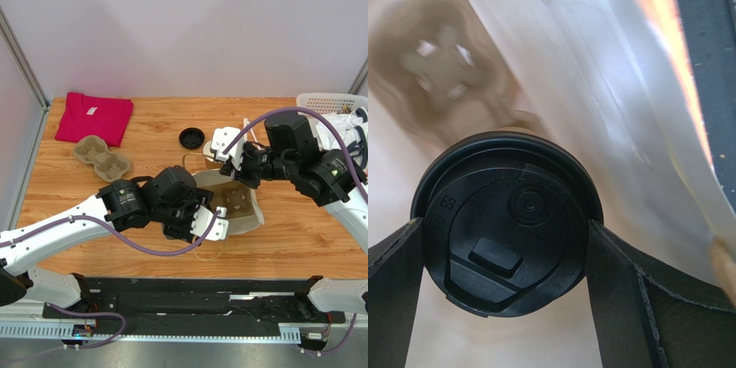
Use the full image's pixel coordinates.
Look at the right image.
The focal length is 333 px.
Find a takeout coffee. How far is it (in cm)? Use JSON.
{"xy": [508, 218], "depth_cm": 13.6}
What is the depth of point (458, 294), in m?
0.145
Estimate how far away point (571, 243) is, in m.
0.139
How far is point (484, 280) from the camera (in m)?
0.144
